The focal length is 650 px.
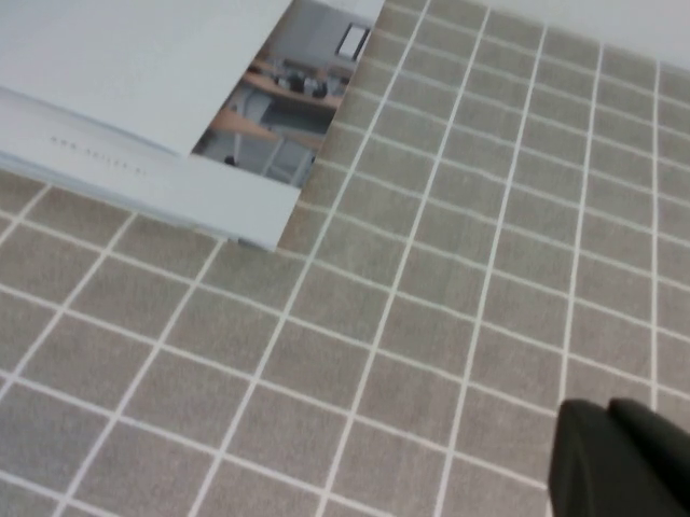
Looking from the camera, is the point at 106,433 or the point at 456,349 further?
the point at 456,349

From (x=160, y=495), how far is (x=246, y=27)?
30.7cm

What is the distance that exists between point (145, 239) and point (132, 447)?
0.367 ft

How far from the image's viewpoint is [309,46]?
45.2 cm

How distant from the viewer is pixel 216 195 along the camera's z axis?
35.4cm

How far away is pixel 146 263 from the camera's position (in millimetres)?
332

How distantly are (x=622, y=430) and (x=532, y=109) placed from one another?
40.7cm

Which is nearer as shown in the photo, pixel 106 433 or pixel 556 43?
pixel 106 433

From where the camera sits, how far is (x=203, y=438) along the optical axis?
284 mm

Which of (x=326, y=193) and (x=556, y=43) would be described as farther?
(x=556, y=43)

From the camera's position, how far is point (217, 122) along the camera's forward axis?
388 millimetres

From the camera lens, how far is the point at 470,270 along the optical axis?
1.208 ft

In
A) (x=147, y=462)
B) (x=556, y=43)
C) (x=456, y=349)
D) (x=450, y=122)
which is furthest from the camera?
(x=556, y=43)

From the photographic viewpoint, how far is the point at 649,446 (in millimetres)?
96

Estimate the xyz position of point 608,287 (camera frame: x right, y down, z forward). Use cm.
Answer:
(15.4, 0.9, 38.1)

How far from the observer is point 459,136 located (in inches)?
17.28

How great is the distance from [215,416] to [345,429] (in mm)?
59

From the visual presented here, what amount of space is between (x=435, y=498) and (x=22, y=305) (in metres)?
0.207

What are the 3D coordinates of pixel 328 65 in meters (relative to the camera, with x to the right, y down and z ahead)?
(-0.010, -0.140, 0.445)

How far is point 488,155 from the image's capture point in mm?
432

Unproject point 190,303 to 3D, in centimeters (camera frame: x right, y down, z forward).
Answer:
(-7.5, 1.5, 32.3)

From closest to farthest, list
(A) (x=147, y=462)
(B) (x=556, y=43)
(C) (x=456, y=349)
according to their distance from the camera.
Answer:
(A) (x=147, y=462) → (C) (x=456, y=349) → (B) (x=556, y=43)

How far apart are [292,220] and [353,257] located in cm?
4.1
